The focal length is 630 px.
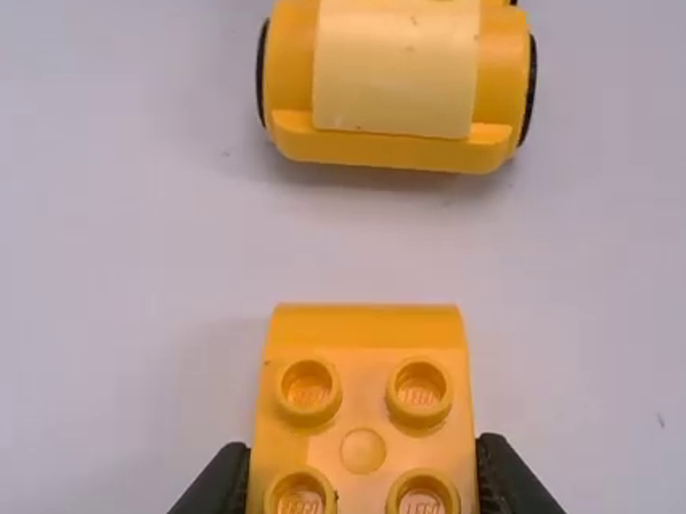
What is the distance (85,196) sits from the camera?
147 millimetres

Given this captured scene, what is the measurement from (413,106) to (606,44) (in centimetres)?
8.7

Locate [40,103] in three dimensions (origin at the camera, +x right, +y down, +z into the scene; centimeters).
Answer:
(-7.9, -4.0, 16.5)

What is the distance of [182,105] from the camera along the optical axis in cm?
16.5

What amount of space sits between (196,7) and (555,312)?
137 mm

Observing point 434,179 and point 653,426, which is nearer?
point 653,426

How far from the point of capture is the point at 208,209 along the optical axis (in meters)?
0.145

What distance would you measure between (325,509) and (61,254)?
87 millimetres

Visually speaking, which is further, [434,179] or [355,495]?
[434,179]

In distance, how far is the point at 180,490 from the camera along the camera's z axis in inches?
4.33

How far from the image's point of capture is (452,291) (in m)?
0.132

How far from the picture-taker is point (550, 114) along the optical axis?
16.1 cm

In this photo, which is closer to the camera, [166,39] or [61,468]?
[61,468]

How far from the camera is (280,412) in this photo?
9.3cm

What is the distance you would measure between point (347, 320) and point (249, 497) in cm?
3.2

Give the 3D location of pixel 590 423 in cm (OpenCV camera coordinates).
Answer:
(4.6, 3.1, 11.5)

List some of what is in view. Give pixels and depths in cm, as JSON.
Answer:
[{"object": "paler studded brick", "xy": [397, 2], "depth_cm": 12.4}]

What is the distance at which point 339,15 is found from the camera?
4.84 inches
